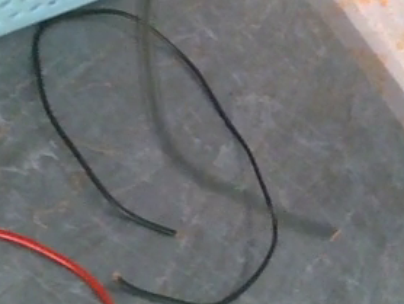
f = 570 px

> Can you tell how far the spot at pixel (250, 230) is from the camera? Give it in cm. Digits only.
35.7
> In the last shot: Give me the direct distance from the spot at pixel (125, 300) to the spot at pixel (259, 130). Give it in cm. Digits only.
17.2
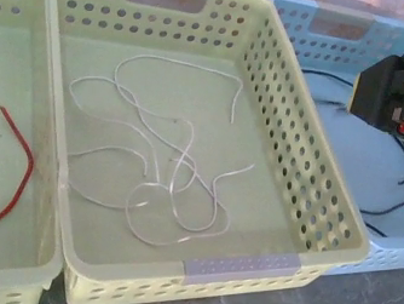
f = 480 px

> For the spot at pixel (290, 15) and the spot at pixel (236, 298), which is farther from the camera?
spot at pixel (290, 15)
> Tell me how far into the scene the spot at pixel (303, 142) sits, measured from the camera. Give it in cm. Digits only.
40.8
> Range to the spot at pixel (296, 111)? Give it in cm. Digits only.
42.3
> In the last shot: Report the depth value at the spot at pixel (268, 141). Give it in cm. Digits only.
46.1
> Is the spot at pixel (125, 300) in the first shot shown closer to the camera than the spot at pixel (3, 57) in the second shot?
yes
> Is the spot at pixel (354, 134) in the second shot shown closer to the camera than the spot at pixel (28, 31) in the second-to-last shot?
no
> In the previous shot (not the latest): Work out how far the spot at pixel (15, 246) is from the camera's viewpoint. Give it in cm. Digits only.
26.3
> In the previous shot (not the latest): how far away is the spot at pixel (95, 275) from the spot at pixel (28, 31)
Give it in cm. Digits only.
14.7
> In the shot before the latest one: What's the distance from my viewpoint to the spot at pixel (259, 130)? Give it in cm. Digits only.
40.9
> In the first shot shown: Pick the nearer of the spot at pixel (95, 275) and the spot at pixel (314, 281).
spot at pixel (95, 275)
